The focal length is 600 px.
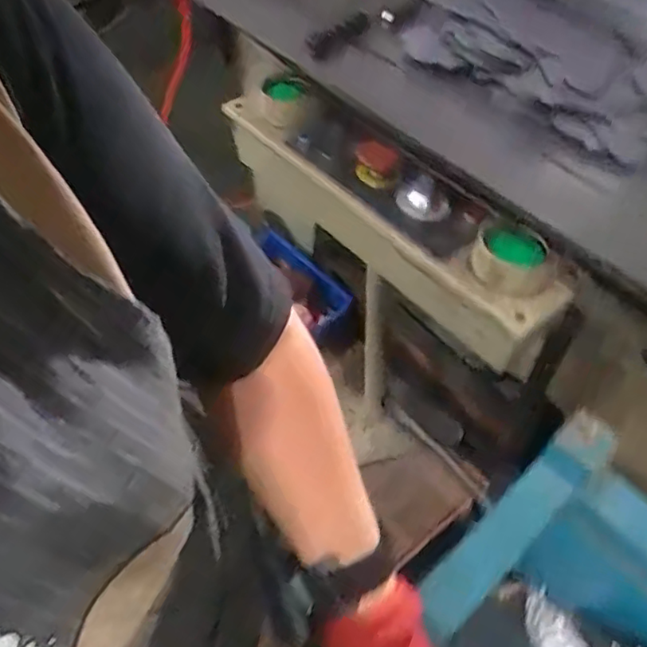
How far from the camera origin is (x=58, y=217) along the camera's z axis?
0.208 metres

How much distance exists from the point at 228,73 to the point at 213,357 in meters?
1.017

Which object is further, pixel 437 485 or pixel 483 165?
pixel 437 485

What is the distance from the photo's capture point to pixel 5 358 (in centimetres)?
19.6

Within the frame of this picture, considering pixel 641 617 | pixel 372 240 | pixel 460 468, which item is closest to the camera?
pixel 641 617

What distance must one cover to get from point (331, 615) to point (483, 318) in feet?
1.417

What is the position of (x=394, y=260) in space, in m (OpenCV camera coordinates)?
(0.092, -0.081, 0.770)

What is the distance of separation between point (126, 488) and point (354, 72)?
81.2 cm

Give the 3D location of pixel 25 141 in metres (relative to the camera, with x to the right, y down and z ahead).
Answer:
(-0.095, -0.058, 0.192)

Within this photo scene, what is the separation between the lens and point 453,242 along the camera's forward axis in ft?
2.581

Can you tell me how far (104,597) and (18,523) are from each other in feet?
0.187

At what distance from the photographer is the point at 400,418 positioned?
1.331 meters

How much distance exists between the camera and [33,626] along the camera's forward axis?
214 mm

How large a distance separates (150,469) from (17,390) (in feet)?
0.215

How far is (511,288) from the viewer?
0.676 meters

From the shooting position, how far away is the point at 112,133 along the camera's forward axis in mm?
278

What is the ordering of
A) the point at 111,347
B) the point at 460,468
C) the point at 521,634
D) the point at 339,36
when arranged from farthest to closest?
the point at 460,468
the point at 339,36
the point at 521,634
the point at 111,347

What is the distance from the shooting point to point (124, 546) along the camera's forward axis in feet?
0.783

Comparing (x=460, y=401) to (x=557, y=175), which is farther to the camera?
(x=460, y=401)

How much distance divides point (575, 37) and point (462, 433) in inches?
34.49

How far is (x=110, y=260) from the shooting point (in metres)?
0.233

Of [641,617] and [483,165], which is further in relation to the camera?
[483,165]

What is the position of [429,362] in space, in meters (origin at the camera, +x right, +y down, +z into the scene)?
(0.247, 0.090, 1.393)
